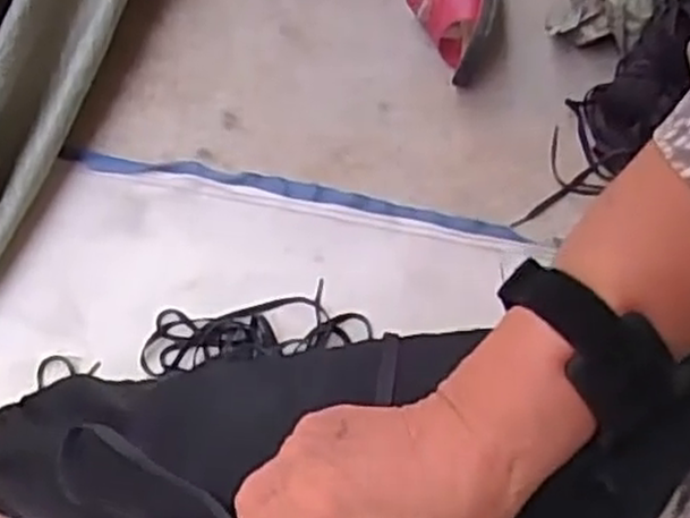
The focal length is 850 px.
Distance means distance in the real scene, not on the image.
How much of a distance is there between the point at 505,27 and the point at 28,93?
0.552 meters

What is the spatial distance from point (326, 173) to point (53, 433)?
45.9 centimetres

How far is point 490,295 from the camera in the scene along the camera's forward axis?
2.712ft

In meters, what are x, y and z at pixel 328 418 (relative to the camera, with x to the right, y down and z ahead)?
(-0.008, 0.063, 0.355)

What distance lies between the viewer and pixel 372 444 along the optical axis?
33.1cm

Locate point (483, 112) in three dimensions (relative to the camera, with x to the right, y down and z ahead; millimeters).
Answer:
(152, -165, 947)

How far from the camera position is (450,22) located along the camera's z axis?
938 mm

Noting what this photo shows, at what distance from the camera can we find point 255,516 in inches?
13.60

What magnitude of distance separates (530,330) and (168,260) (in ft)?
1.924

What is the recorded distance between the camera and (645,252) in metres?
0.316

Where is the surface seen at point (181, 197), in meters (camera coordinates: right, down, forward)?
(-0.173, -0.066, 0.877)

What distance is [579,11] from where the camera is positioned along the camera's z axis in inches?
37.45

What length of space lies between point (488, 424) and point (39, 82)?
26.18 inches

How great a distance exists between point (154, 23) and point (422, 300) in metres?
0.450

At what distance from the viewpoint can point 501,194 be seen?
0.905 meters

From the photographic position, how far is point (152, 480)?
444mm

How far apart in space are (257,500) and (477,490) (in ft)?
0.286

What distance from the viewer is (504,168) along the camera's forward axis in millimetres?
917
